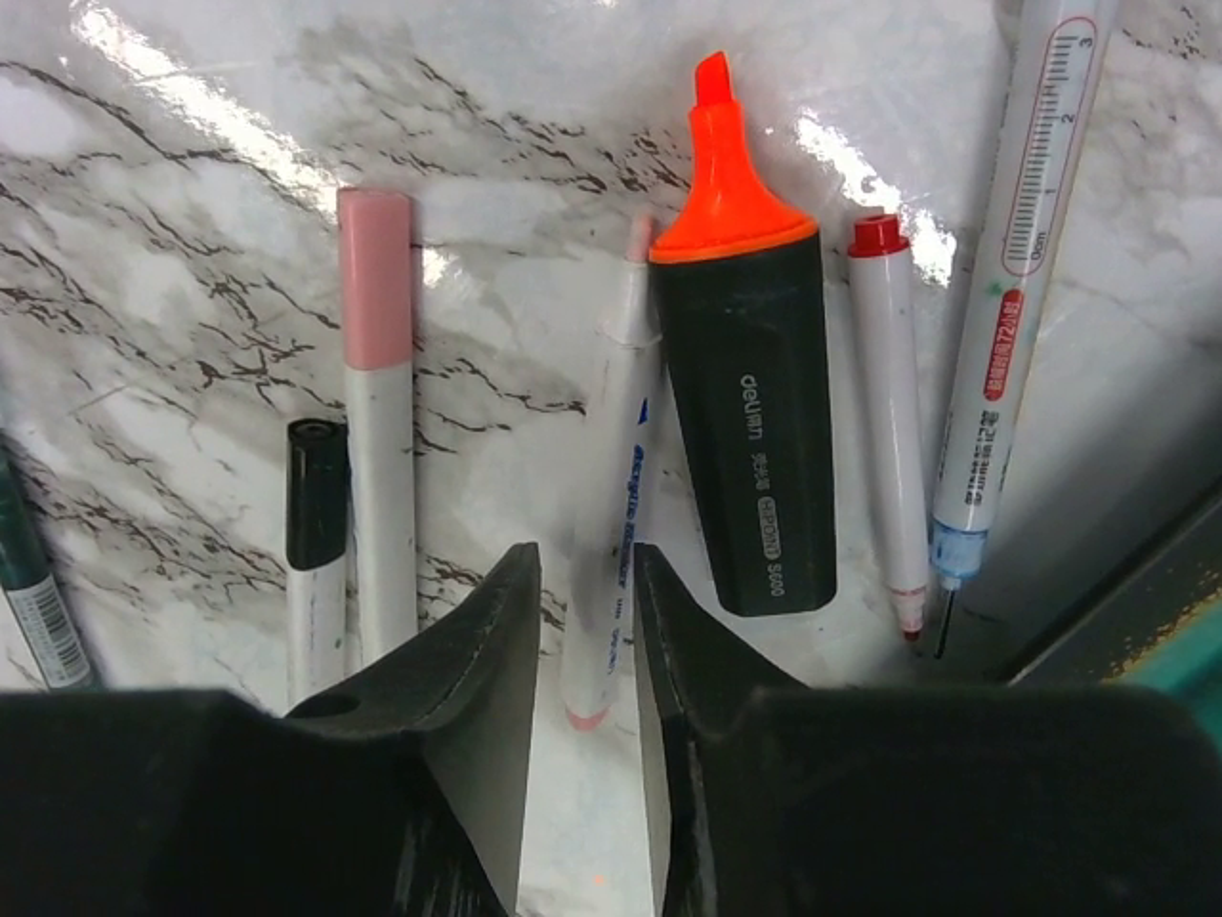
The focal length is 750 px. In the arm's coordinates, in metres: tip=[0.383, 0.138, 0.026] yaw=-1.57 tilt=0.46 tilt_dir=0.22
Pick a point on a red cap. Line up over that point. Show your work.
Red cap: at (875, 234)
Going straight down, the gripper lands at: (590, 544)
Offset right in the image ≈ 0.048 m
Offset up in the image ≈ 0.063 m
Image right, in the arm's axes = (cos(yaw), sin(yaw)) = (cos(-1.57), sin(-1.57)) = (0.001, -1.000)
Image up, in the arm's axes = (-sin(yaw), cos(yaw)) = (1.000, 0.001)
Move = offset right × image right + offset up × image up = 0.048 × (0.001, -1.000) + 0.063 × (1.000, 0.001) = (0.063, -0.048) m
Goal = tip + move = (0.383, 0.138) + (0.063, -0.048) = (0.446, 0.090) m
Length of the move = √(0.063² + (-0.048)²) = 0.079 m
Lined up before the move (within 0.02 m)? 0.079 ≥ 0.02, so no
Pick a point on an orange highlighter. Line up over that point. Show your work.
Orange highlighter: at (736, 268)
Going straight down, the gripper lands at: (590, 544)
Offset right in the image ≈ 0.026 m
Offset up in the image ≈ 0.059 m
Image right, in the arm's axes = (cos(yaw), sin(yaw)) = (cos(-1.57), sin(-1.57)) = (0.001, -1.000)
Image up, in the arm's axes = (-sin(yaw), cos(yaw)) = (1.000, 0.001)
Move = offset right × image right + offset up × image up = 0.026 × (0.001, -1.000) + 0.059 × (1.000, 0.001) = (0.059, -0.026) m
Goal = tip + move = (0.383, 0.138) + (0.059, -0.026) = (0.442, 0.112) m
Length of the move = √(0.059² + (-0.026)²) = 0.064 m
Lined up before the move (within 0.02 m)? 0.064 ≥ 0.02, so no
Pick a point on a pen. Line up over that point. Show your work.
Pen: at (617, 425)
Going straight down, the gripper lands at: (590, 544)
Offset right in the image ≈ 0.006 m
Offset up in the image ≈ 0.026 m
Image right, in the arm's axes = (cos(yaw), sin(yaw)) = (cos(-1.57), sin(-1.57)) = (0.001, -1.000)
Image up, in the arm's axes = (-sin(yaw), cos(yaw)) = (1.000, 0.001)
Move = offset right × image right + offset up × image up = 0.006 × (0.001, -1.000) + 0.026 × (1.000, 0.001) = (0.026, -0.006) m
Goal = tip + move = (0.383, 0.138) + (0.026, -0.006) = (0.409, 0.132) m
Length of the move = √(0.026² + (-0.006)²) = 0.027 m
Lined up before the move (within 0.02 m)? 0.027 ≥ 0.02, so no
